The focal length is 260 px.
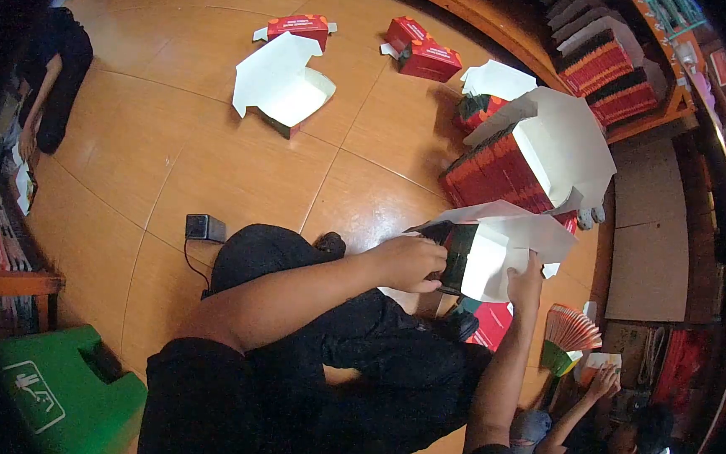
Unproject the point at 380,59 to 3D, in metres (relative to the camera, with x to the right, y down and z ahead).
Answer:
(0.051, -0.546, 0.708)

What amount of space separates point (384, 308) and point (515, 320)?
26.4cm

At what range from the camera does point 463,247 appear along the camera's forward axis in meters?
0.389

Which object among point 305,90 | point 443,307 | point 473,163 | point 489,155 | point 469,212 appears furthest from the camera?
point 443,307

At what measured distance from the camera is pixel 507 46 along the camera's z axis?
0.787m

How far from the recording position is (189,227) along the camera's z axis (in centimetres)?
41.2

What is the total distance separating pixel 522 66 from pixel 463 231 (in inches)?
40.80

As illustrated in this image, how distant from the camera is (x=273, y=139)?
599 millimetres

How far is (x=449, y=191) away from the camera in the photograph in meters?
0.660

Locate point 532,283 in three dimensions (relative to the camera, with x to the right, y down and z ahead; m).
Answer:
(0.312, 0.104, 0.392)

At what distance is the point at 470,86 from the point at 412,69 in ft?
0.661

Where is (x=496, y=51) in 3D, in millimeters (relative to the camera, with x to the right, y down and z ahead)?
(592, -800, 844)

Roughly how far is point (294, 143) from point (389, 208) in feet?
0.952

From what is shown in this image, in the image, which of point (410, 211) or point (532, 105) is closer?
point (532, 105)

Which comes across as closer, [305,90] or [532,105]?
[532,105]

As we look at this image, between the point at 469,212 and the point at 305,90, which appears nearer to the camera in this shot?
the point at 469,212

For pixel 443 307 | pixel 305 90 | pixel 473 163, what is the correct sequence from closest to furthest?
pixel 473 163
pixel 305 90
pixel 443 307

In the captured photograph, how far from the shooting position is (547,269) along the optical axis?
77.1 centimetres

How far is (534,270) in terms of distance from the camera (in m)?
0.406

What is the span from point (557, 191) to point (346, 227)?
50.4cm

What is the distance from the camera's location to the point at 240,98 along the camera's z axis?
19.01 inches

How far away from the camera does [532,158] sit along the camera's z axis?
0.480 m

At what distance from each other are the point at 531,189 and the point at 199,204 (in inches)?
28.97
